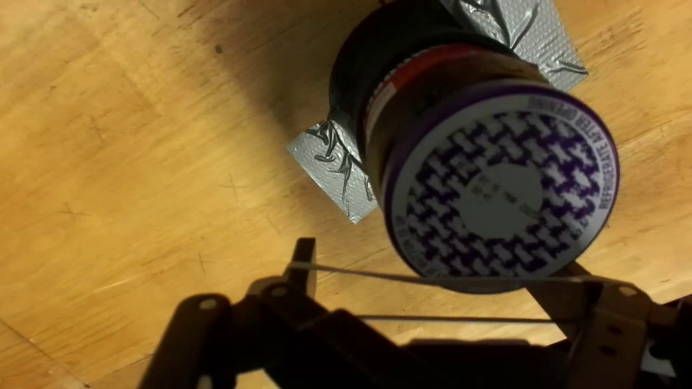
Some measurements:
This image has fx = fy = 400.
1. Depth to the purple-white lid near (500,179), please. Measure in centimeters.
11.3 cm
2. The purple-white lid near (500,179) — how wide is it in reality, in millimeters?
66 mm
